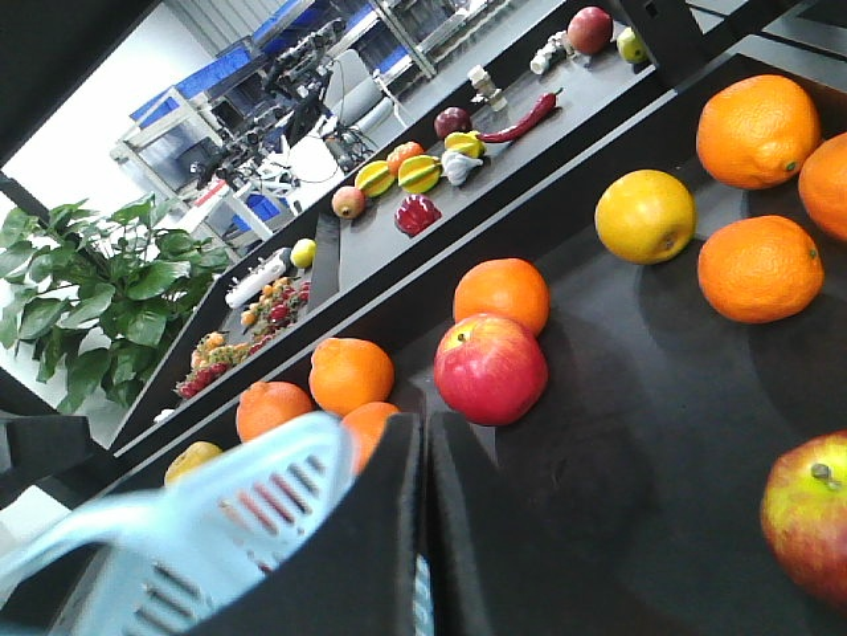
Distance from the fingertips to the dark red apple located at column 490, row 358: 0.411 metres.
